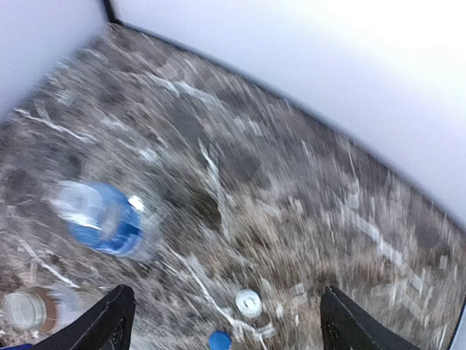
On the horizontal interval spanning the centers of the blue-labelled bottle at (104, 222) and the blue cap at (219, 339), which end, left or right, is the blue-labelled bottle at (104, 222) at? Return JSON.
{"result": "left"}
If you guide a person sharing the camera's view toward the blue-labelled bottle at (104, 222) by clock directions, with 12 straight ahead, is it closer to 3 o'clock or 9 o'clock? Return JSON.
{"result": "9 o'clock"}
In a depth map coloured red for near and blue for far, would the blue cap at (219, 339) be bluer than the blue-labelled bottle at (104, 222)? Return JSON.
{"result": "yes"}
